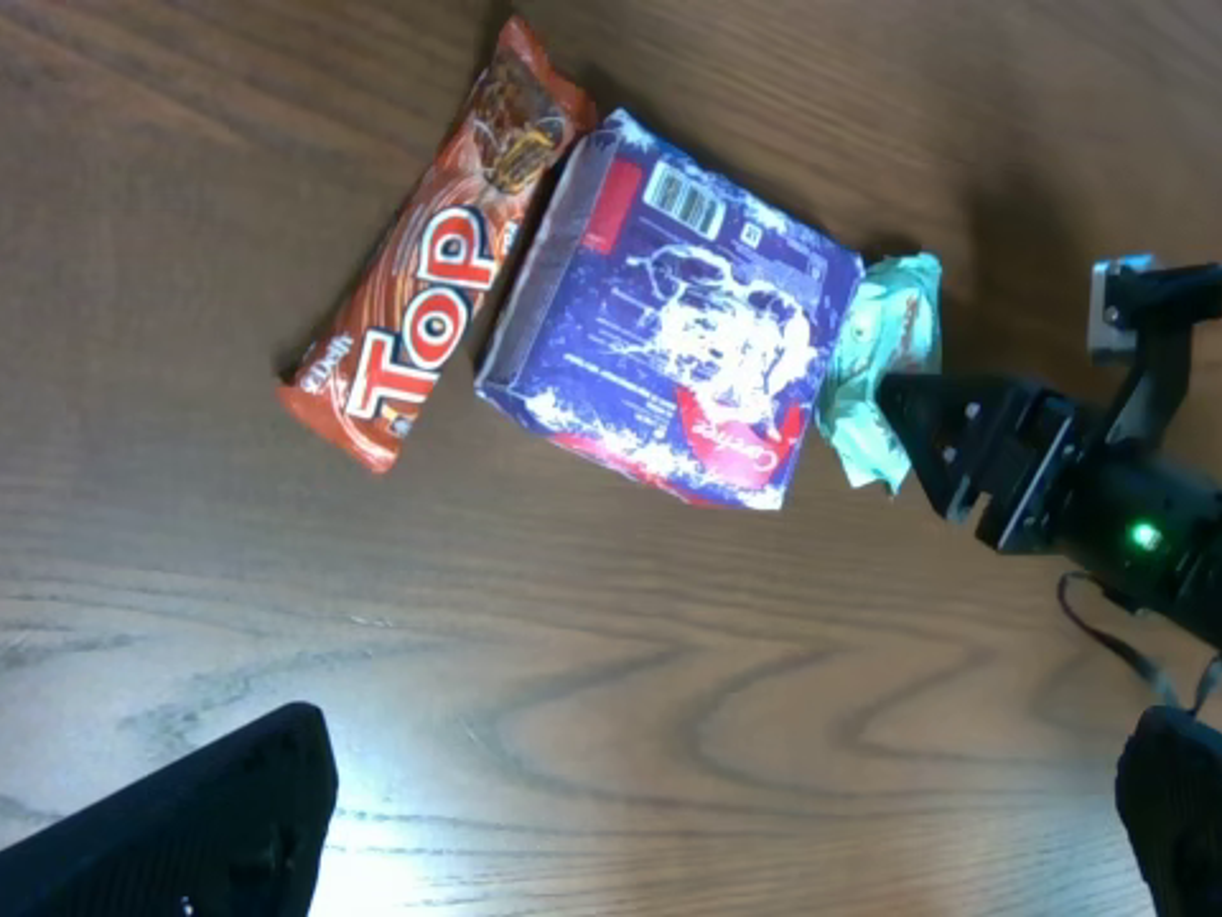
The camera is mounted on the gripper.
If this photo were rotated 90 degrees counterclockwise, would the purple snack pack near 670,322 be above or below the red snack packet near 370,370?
Above.
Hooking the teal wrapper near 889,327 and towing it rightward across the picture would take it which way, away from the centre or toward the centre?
Away from the centre.
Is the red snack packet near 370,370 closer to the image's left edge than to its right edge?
Yes.
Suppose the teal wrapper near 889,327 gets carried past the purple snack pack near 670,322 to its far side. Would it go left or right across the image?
Left.
